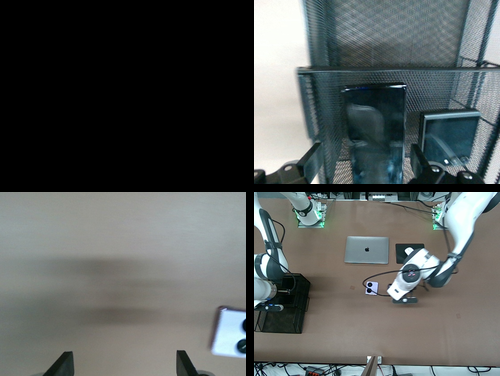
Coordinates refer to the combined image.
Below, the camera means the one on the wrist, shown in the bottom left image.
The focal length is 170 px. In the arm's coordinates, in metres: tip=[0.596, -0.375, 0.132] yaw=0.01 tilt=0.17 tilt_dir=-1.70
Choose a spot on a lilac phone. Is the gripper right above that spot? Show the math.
Lilac phone: pixel (239, 332)
Spot straight below the gripper: (132, 303)
Gap right in the image ≈ 0.183 m
Gap up in the image ≈ -0.052 m
Image right, in the arm's axes = (cos(yaw), sin(yaw)) = (cos(0.01), sin(0.01)) = (1.000, 0.010)
Image up, in the arm's axes = (-sin(yaw), cos(yaw)) = (-0.010, 1.000)
Move = gap right · image right + gap up · image up = 0.183 · (1.000, 0.010) + (-0.052) · (-0.010, 1.000) = (0.184, -0.050) m
New position = tip + move = (0.596, -0.375) + (0.184, -0.050) = (0.780, -0.425) m
Distance to move = √(0.184² + (-0.050)²) = 0.191 m
Lined up (within 0.02 m)? 0.191 ≥ 0.02, so no
